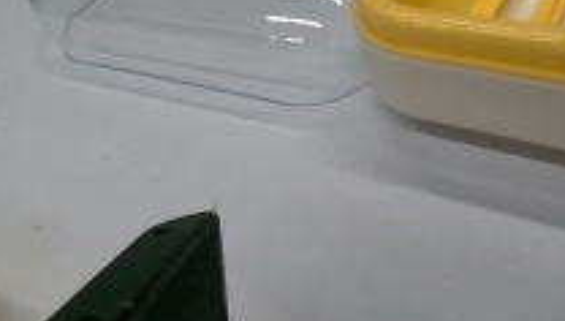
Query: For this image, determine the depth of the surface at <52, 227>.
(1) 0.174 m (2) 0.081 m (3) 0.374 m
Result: 1
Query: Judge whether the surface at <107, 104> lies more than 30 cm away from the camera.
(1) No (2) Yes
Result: 1
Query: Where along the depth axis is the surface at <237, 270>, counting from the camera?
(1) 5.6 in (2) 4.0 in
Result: 1
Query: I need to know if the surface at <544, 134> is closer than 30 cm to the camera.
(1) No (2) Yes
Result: 2
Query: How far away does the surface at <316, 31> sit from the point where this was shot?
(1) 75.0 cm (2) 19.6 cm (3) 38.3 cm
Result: 2
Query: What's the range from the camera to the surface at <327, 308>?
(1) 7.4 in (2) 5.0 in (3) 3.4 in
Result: 2
